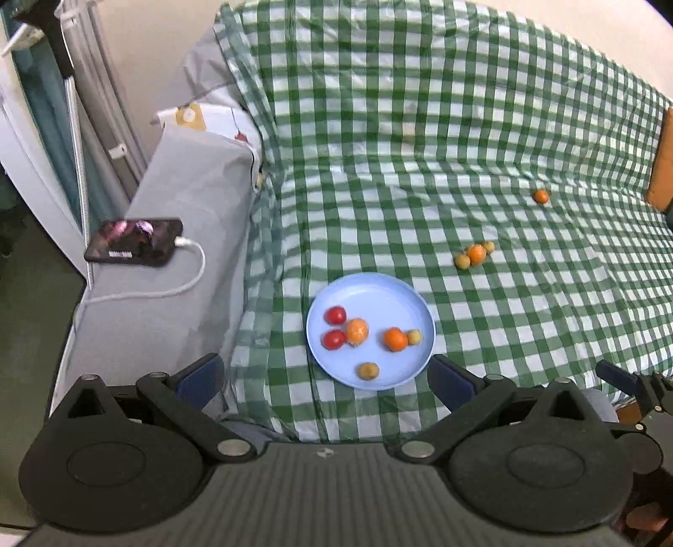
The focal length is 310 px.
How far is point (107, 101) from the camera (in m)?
0.635
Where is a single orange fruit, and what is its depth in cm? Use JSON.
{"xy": [541, 195], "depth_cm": 63.5}
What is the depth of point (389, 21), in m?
0.489
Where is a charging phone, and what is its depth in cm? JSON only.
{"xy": [134, 242], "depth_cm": 36.4}
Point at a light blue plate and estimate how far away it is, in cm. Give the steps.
Location: (377, 295)
Edges: (307, 317), (433, 345)
Size in the image = sqrt((433 - 307)^2 + (345 - 317)^2) = 129 px
Physical size ≈ 19.7 cm
Distance = focal length * physical size / size in the image = 310 * 19.7 / 129 = 47.3 cm
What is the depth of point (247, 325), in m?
0.449
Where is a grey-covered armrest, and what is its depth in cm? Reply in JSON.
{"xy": [168, 269], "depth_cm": 36.4}
